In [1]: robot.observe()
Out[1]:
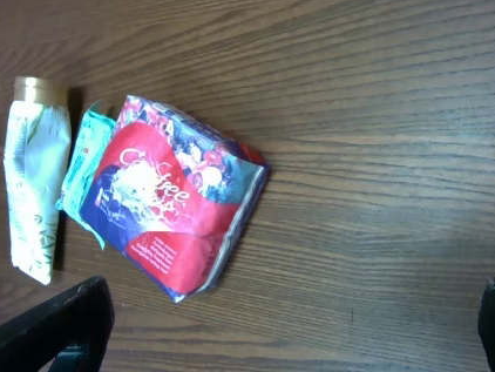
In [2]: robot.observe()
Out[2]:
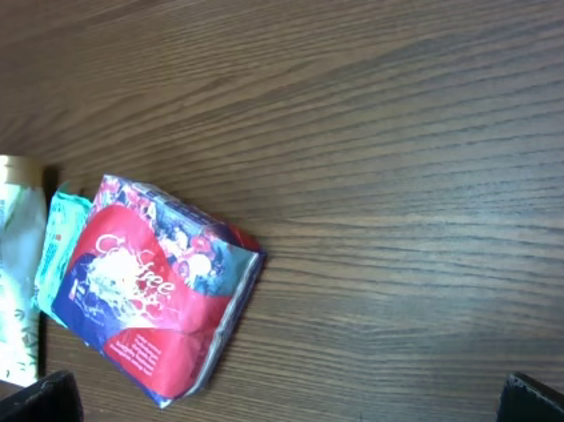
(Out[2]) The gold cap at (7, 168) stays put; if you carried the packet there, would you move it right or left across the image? Left
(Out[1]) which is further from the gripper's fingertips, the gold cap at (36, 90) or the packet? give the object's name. The gold cap
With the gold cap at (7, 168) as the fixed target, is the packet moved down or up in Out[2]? Up
